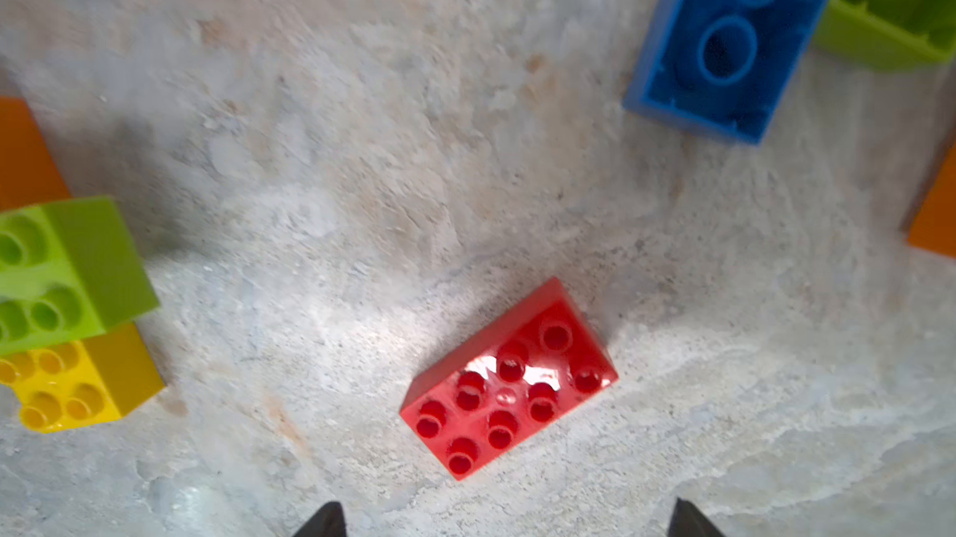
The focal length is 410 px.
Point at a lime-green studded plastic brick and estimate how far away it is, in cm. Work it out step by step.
Position in the image: (36, 274)
Endpoints: (16, 211), (45, 347)
Apparent size = √((45 − 16)² + (347 − 211)²) = 139 px
True size ≈ 3.4 cm
Distance from the camera = focal length × true size ÷ apparent size = 410 × 3.4 ÷ 139 = 10.0 cm
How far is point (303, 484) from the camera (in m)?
0.166
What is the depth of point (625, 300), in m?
0.138
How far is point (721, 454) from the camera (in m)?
0.154
